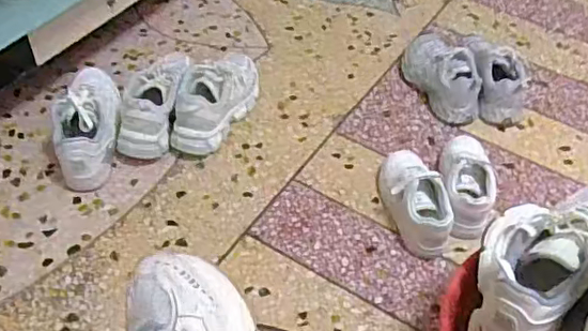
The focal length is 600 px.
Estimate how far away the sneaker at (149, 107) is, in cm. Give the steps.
Edges: (169, 54), (143, 160)
Real span across the line of sight ≈ 22.5 cm
Span in pixels = √((169 − 143)² + (160 − 54)²) = 109 px
Depth = focal length × real span ÷ span in pixels = 600 × 22.5 ÷ 109 = 123.9 cm
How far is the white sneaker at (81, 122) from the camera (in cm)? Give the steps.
Edges: (90, 66), (76, 191)
Real span across the line of sight ≈ 24.4 cm
Span in pixels = √((90 − 76)² + (191 − 66)²) = 126 px
Depth = focal length × real span ÷ span in pixels = 600 × 24.4 ÷ 126 = 116.2 cm
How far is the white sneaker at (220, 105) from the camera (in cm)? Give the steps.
Edges: (208, 60), (208, 155)
Real span across the line of sight ≈ 19.2 cm
Span in pixels = 155 − 60 = 95 px
Depth = focal length × real span ÷ span in pixels = 600 × 19.2 ÷ 95 = 121.3 cm
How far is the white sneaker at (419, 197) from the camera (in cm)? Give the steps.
Edges: (396, 151), (438, 256)
Real span across the line of sight ≈ 20.3 cm
Span in pixels = √((438 − 396)² + (256 − 151)²) = 113 px
Depth = focal length × real span ÷ span in pixels = 600 × 20.3 ÷ 113 = 107.8 cm
